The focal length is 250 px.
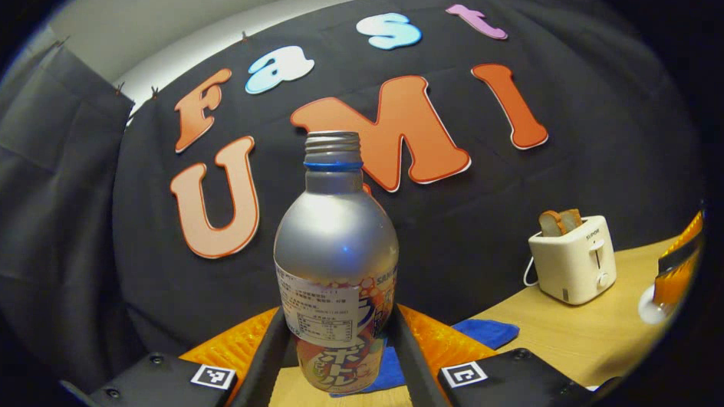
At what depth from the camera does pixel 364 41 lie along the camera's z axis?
65.5 centimetres

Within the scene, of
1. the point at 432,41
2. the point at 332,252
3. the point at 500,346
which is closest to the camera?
the point at 332,252

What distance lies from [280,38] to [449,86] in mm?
697

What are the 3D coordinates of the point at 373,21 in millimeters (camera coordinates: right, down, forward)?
(71, -776, 679)

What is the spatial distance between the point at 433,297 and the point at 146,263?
80.3cm

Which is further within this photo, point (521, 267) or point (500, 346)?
point (521, 267)

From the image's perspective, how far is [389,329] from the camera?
5.06 inches

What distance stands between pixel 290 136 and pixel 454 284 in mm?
568

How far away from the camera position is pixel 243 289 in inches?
19.41

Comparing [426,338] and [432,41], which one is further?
[432,41]

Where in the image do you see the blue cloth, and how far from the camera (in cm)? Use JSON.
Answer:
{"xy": [487, 333], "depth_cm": 35.8}

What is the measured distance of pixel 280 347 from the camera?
105 millimetres

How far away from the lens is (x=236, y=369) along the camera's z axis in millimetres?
67

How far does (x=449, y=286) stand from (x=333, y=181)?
19.75 inches

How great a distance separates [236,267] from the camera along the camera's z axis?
504mm

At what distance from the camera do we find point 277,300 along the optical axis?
0.489 meters

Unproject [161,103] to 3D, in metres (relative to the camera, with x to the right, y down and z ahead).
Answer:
(-0.890, -0.524, 0.744)

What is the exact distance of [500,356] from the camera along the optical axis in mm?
68

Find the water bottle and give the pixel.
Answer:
[336, 259]
